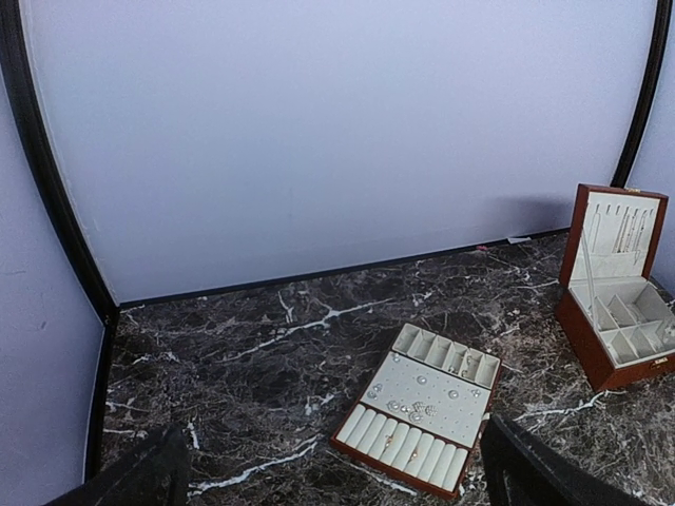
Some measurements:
**How far is the surface at 299,72 from the surface at 564,79?**
Approx. 20.0 in

**What's the distance from my viewpoint to the surface at 296,143?**
Approx. 19.9 in

**which one closer to camera, the surface at 77,200 or the surface at 613,82?**
The surface at 77,200

**Between the surface at 77,200 and the surface at 296,143, what's the distance?**
Approx. 13.7 in

**how far behind the surface at 71,445, depth-wise, is the surface at 564,79?**
Approx. 7.1 in

**From this vantage point, how far off is the surface at 429,112?**
Approx. 20.6 in

